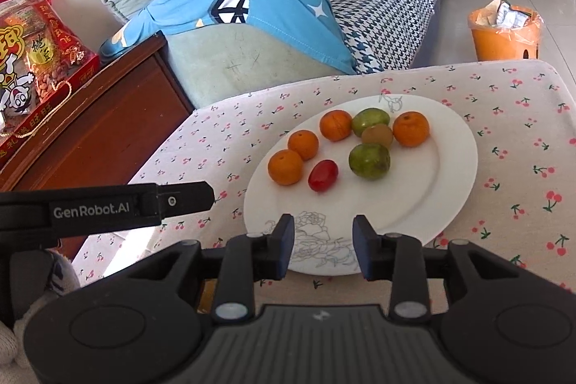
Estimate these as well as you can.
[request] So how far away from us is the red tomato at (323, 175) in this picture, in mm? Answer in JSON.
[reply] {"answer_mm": 251}
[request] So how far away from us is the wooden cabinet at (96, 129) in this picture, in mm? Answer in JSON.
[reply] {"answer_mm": 385}
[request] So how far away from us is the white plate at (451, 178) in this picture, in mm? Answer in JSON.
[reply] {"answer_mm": 204}
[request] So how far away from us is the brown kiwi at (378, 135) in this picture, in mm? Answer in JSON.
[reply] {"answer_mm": 251}
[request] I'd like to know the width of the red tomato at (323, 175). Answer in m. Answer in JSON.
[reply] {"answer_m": 0.029}
